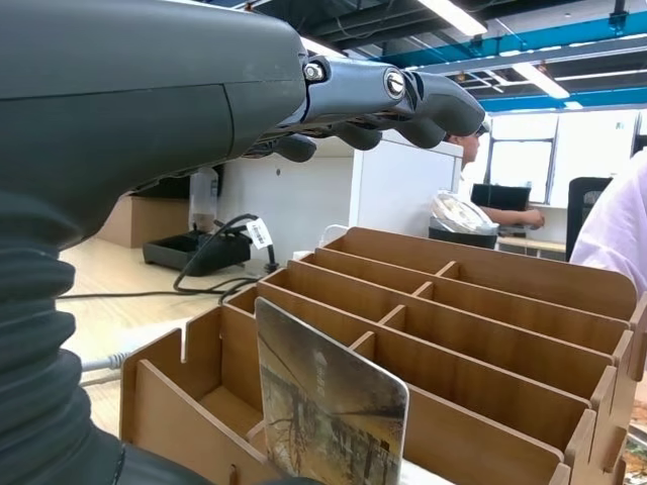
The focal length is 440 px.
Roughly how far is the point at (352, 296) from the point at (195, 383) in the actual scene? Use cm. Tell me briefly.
The distance from the point at (352, 296) to the point at (195, 383) is 9.8 centimeters.
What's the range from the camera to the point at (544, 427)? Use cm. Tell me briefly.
The distance between the lens and the point at (544, 427) is 14.8 centimeters.
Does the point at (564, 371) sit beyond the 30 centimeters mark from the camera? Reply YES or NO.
NO
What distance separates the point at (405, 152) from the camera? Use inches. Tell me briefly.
The point at (405, 152) has a depth from the camera of 21.3 inches.
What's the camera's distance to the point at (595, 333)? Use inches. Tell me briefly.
The z-distance from the camera to the point at (595, 333) is 6.9 inches.
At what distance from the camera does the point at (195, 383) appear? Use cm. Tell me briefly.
The range from the camera to the point at (195, 383) is 24.5 centimeters.
